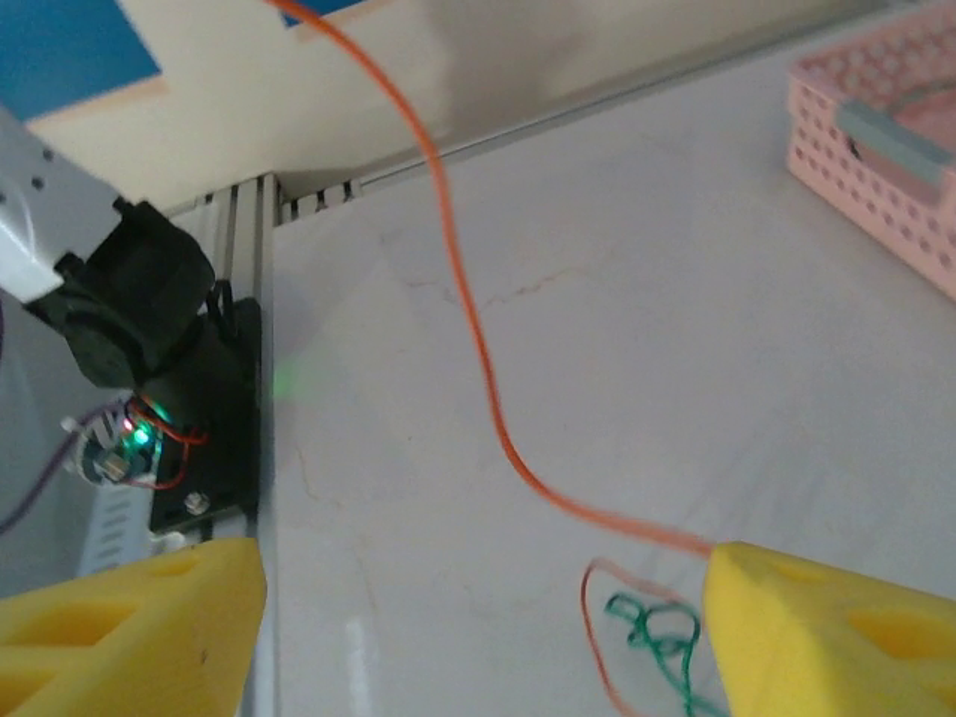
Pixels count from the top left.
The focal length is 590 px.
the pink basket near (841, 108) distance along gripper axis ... 30.8 cm
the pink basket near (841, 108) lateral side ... Right
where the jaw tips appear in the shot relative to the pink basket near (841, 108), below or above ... Below
